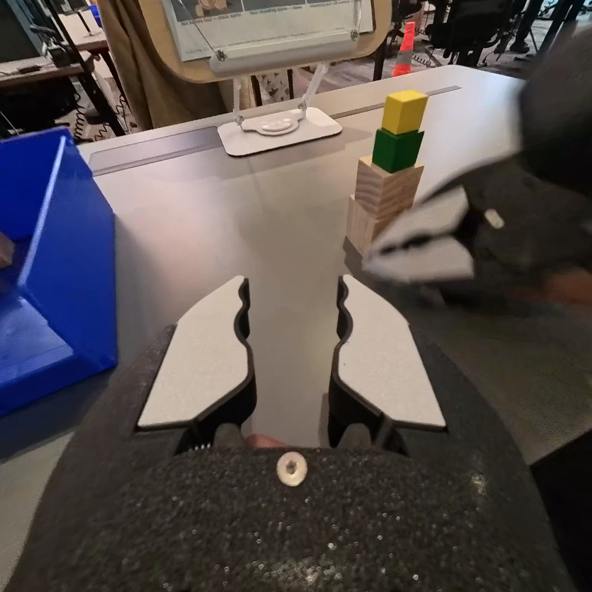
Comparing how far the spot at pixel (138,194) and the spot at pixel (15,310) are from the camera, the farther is the spot at pixel (138,194).
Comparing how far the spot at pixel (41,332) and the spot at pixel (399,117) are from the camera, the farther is the spot at pixel (41,332).
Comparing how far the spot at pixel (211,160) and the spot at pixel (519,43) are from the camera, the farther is the spot at pixel (519,43).
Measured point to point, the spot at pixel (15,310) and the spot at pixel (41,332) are 2 in apart.
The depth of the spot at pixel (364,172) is 9 in.
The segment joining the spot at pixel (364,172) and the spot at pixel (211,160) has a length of 13 in.
